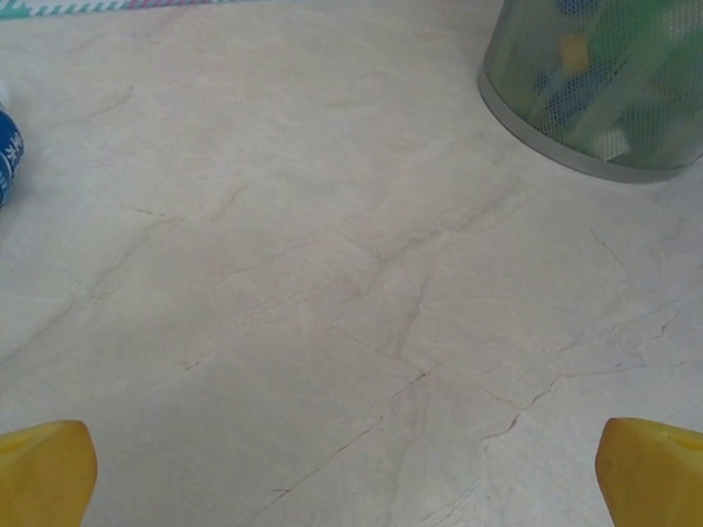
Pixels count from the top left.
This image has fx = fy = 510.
Query: Now determine: the spot at pixel [389, 307] or the spot at pixel [397, 471], which is farther from the camera?
Result: the spot at pixel [389, 307]
Query: Which is nearer in depth, the spot at pixel [132, 133] or the spot at pixel [416, 455]?
Result: the spot at pixel [416, 455]
Query: Determine the distance from the spot at pixel [213, 482] to the spot at pixel [202, 4]. (Unit: inches) Round it.
Result: roughly 18in
Query: At what distance from the camera does the spot at pixel [213, 482] appear? (Unit: inches) Round it.
Result: roughly 9in
Query: Which is the closer of the two, the spot at pixel [202, 4] or the spot at pixel [101, 376]?
Result: the spot at pixel [101, 376]
